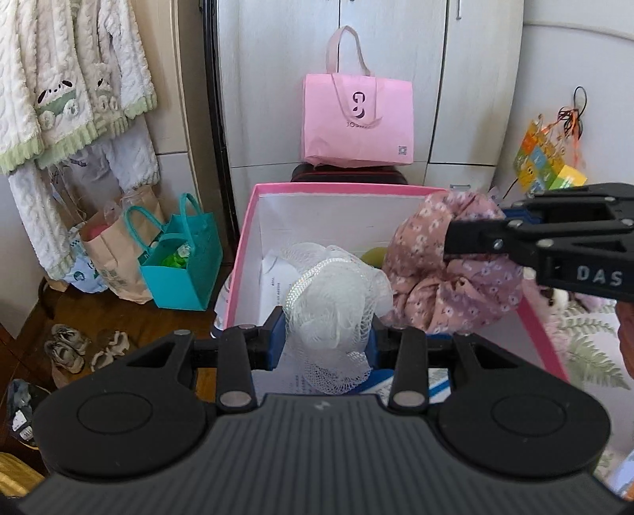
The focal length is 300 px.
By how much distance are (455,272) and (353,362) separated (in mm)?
73

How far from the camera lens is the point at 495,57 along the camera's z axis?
759 mm

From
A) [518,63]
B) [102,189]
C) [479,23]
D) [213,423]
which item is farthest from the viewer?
[102,189]

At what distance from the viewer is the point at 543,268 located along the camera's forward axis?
0.097 meters

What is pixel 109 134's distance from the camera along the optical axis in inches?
25.82

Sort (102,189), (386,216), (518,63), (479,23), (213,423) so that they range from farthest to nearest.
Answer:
(102,189) > (518,63) > (479,23) > (386,216) > (213,423)

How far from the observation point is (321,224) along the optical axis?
0.312 meters

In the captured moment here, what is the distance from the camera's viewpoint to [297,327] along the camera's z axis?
0.409 ft

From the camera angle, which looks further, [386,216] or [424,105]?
[424,105]

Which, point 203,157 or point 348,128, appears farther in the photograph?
point 203,157

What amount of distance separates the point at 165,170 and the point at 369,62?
83.1 cm

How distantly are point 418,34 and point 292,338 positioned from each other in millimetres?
968

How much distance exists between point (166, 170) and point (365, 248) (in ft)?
3.197

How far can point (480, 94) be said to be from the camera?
0.854m

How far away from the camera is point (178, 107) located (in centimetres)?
86.8

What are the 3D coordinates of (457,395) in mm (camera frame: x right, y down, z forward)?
(33, 36, 58)

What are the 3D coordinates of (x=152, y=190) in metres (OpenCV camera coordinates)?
(-0.647, -0.209, 1.008)

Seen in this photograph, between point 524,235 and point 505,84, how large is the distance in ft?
3.634

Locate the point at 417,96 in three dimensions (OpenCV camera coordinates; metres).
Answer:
(0.324, -0.487, 0.855)

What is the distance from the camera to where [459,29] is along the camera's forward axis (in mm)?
698

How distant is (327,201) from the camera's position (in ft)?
0.975

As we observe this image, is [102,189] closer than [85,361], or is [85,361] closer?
[85,361]

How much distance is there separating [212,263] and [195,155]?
1.376ft
